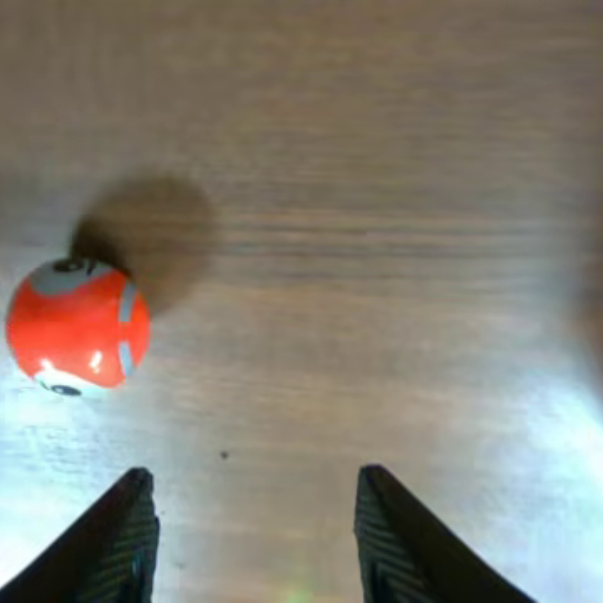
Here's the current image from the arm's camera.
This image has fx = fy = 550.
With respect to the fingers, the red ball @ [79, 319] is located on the left.
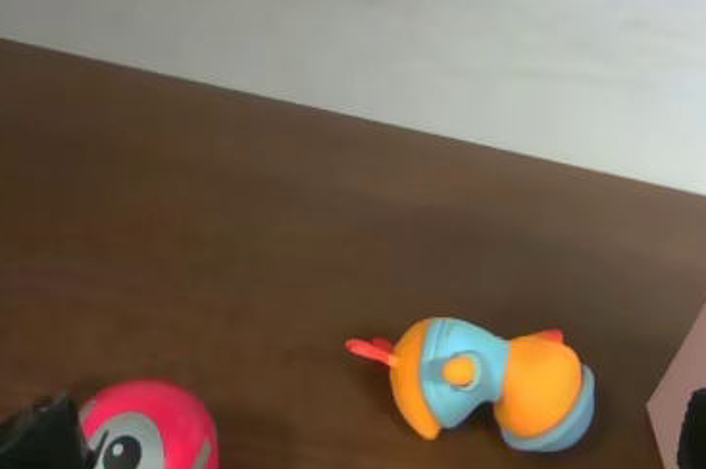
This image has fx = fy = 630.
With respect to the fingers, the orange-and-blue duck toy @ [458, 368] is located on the right.
